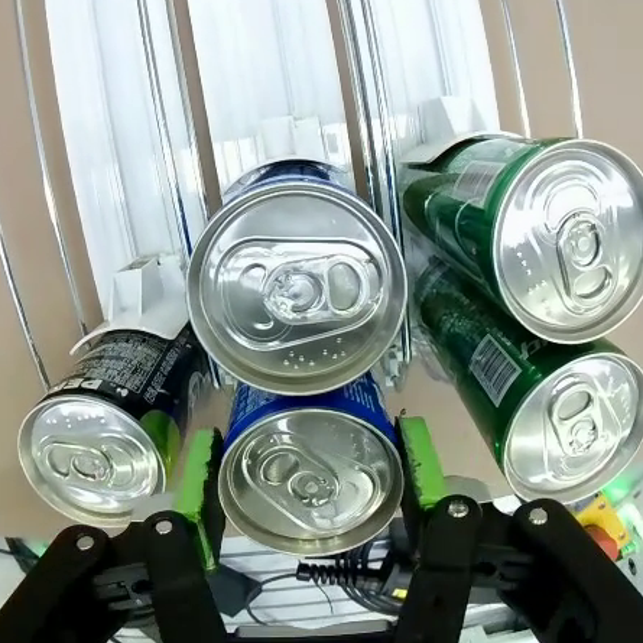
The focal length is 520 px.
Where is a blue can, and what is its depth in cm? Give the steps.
Location: (309, 476)
Opposite edges: (219, 475), (399, 459)
Size in the image = √((399 − 219)² + (475 − 459)²) = 181 px
True size ≈ 4.8 cm
Depth = focal length × true size / size in the image = 520 × 4.8 / 181 = 13.8 cm
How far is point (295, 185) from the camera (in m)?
0.117
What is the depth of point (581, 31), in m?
0.216
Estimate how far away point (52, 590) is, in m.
0.090
